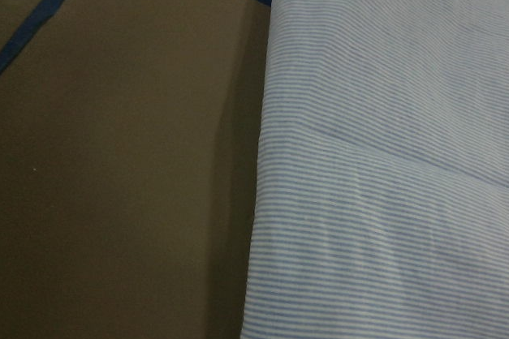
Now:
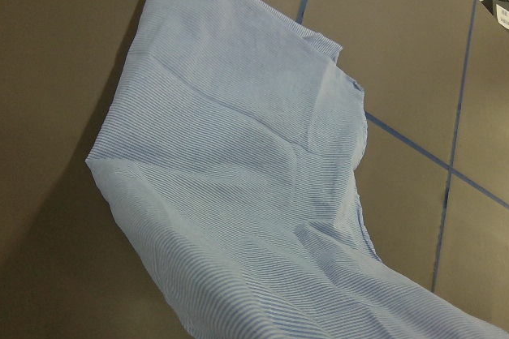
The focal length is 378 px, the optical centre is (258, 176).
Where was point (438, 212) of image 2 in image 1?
out of view
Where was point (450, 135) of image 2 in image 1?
out of view
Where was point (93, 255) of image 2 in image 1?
out of view
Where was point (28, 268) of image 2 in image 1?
out of view
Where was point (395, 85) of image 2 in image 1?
out of view
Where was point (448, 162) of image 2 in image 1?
out of view
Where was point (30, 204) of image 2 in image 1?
out of view
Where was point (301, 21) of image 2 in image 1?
out of view
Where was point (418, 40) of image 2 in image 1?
out of view
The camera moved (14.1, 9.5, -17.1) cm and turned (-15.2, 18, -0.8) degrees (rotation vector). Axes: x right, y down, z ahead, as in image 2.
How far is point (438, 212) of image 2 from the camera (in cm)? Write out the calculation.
Same point in image 1: out of view, so can't triangulate
Depth by eye ≈ 66.4 cm
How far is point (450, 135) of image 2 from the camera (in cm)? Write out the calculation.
Same point in image 1: out of view, so can't triangulate
Depth by eye ≈ 69.8 cm
